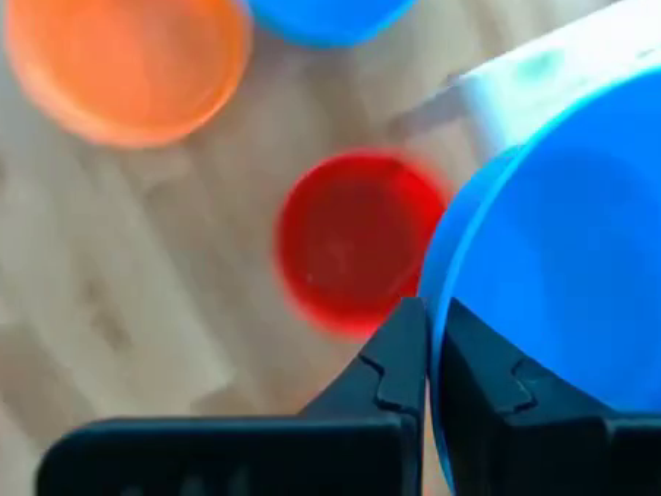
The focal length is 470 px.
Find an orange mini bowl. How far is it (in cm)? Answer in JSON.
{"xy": [129, 37], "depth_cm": 29.3}
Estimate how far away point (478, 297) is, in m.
0.129
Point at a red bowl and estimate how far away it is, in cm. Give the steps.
Position in the image: (363, 211)
Edge pixels: (321, 327), (383, 153)
Apparent span = sqrt((383 - 321)^2 + (327 - 153)^2) = 185 px
Actual span: about 12.4 cm
Distance = focal length * actual span / apparent span = 470 * 12.4 / 185 = 31.5 cm
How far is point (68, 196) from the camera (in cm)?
29.5
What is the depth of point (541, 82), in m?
0.198
